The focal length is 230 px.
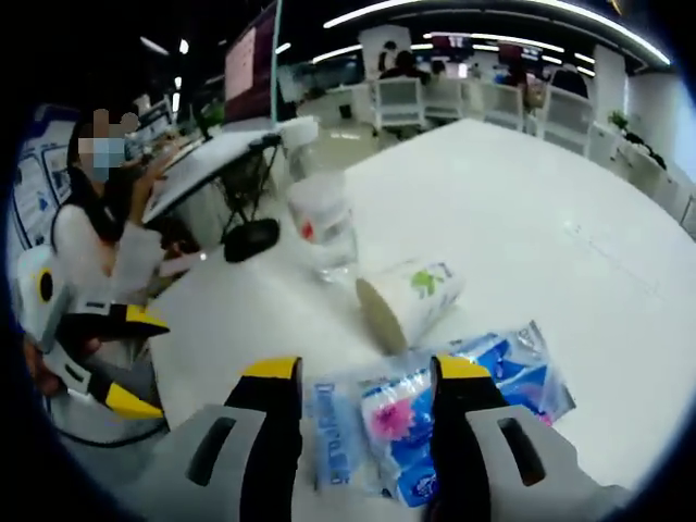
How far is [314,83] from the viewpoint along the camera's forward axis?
3198 millimetres

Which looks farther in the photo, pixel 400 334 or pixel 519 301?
pixel 519 301

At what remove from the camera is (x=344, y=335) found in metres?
0.215

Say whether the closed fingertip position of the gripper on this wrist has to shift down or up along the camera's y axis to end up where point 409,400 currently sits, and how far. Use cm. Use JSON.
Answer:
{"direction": "down", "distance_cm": 5.1}

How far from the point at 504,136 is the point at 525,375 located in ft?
2.572

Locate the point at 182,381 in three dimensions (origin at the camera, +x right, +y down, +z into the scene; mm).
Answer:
(-210, 150, 184)

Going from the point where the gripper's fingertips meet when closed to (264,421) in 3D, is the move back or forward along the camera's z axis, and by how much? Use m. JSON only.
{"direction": "back", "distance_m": 0.073}

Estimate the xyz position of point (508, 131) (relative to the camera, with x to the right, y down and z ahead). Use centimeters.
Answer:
(57.6, -47.8, 64.6)

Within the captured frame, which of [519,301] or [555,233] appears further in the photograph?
[555,233]

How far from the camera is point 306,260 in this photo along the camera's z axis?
0.300m

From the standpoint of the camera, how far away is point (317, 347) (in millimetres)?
209

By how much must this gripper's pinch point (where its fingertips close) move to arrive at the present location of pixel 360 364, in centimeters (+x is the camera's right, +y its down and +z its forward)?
(-0.9, 4.2, 6.3)

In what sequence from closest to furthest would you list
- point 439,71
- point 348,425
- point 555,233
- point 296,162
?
point 348,425 → point 296,162 → point 555,233 → point 439,71

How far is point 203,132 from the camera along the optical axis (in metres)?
0.983

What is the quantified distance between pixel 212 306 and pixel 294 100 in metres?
4.340

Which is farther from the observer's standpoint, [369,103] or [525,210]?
[369,103]

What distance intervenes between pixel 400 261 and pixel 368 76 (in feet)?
13.607

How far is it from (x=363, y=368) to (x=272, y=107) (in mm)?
360

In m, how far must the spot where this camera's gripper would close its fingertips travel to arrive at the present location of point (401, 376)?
0.059

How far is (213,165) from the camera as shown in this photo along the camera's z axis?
0.863ft

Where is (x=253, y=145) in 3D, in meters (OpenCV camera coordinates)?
(-0.152, -0.162, 0.286)

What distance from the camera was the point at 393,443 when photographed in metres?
0.118

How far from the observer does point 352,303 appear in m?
0.240

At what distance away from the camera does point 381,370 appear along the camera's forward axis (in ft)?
0.560

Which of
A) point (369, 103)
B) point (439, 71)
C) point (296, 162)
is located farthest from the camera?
point (369, 103)

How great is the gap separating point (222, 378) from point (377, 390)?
0.166 meters

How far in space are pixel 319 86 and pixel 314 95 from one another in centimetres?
18.6
